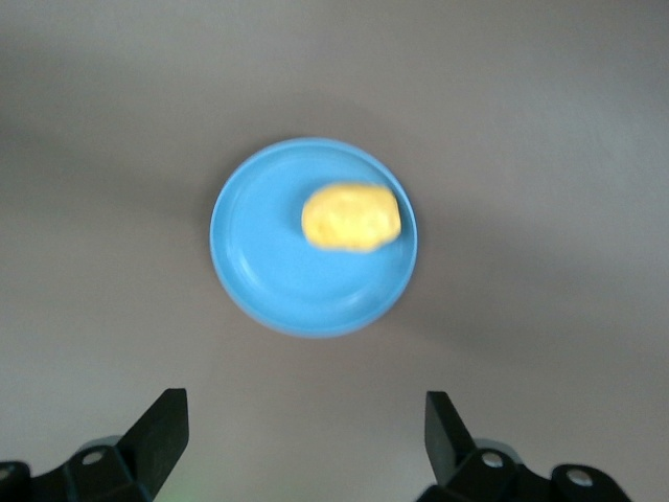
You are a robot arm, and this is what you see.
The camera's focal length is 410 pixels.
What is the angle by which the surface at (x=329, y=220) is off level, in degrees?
12

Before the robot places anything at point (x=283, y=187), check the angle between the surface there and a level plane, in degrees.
3

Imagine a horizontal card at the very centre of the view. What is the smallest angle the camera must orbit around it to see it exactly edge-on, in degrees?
70

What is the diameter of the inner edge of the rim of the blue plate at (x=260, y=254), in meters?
0.19

